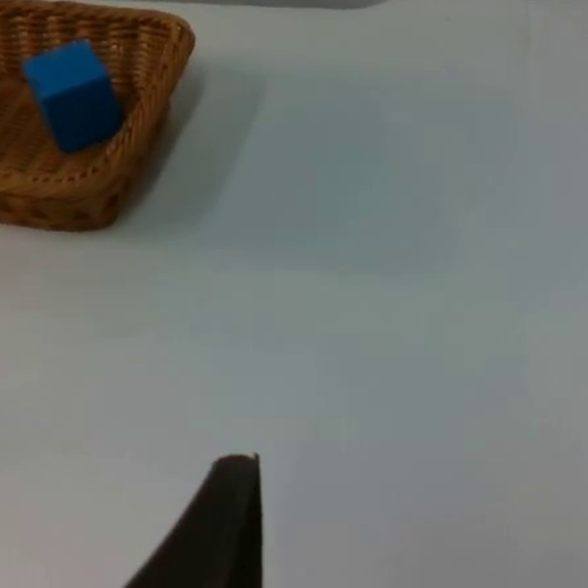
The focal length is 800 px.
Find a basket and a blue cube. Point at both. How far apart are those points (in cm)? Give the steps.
Basket: at (58, 196), depth ≈ 49.8 cm
Blue cube: at (66, 77), depth ≈ 56.2 cm
Difference across the image ≈ 9.1 cm
Depth difference = 56.2 - 49.8 = 6.4 cm
Distance = √(difference across the image² + depth difference²) = √(9.1² + 6.4²) = 11.1 cm
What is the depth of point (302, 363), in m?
0.474
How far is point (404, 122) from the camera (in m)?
0.613
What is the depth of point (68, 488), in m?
0.430
